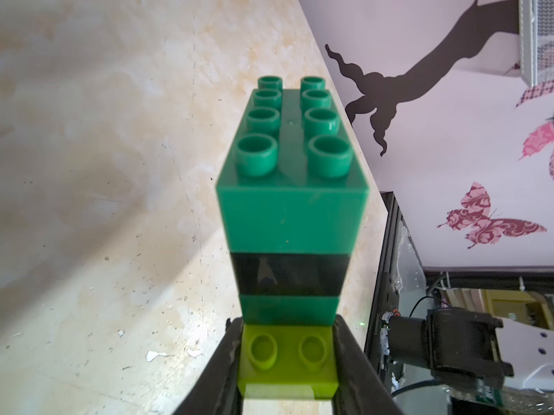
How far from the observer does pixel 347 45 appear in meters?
0.436

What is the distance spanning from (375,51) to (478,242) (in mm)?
502

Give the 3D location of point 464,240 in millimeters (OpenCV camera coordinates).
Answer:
(480, 80, 582)

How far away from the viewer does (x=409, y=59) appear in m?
0.409

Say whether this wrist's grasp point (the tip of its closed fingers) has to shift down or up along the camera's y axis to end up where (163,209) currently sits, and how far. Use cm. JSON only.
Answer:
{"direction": "up", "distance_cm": 4.6}

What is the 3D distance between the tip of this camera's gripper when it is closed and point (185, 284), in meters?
0.096

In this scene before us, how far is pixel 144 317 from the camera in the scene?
14.5 cm

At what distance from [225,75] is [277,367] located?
23.1 centimetres

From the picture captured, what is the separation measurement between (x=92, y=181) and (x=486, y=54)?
550 mm

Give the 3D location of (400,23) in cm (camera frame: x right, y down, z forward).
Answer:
(21.4, -29.7, 38.3)

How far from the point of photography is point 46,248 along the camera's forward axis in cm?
11.9

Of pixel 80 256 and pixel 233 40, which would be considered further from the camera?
pixel 233 40

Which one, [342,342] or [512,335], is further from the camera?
[512,335]

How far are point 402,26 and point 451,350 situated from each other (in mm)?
476

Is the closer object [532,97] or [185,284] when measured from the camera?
[185,284]

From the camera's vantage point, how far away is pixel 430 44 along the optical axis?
384 millimetres

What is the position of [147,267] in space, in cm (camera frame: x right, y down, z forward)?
(-8.1, 3.5, 15.0)

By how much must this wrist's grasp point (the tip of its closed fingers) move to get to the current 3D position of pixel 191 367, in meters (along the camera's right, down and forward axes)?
(-0.060, 0.053, 0.065)

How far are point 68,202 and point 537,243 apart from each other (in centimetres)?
79.8

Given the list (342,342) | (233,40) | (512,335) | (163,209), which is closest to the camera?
(342,342)

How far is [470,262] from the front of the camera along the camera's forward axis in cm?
61.3

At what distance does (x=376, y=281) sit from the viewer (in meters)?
0.430

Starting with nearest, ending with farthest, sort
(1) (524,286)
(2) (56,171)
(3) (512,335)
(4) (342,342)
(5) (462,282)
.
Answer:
(4) (342,342) < (2) (56,171) < (3) (512,335) < (1) (524,286) < (5) (462,282)

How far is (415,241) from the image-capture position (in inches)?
25.61

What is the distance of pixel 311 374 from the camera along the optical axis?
7.5cm

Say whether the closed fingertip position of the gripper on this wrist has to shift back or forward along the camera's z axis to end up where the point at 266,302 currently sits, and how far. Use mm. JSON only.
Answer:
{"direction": "back", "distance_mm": 21}

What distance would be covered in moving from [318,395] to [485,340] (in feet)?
1.148
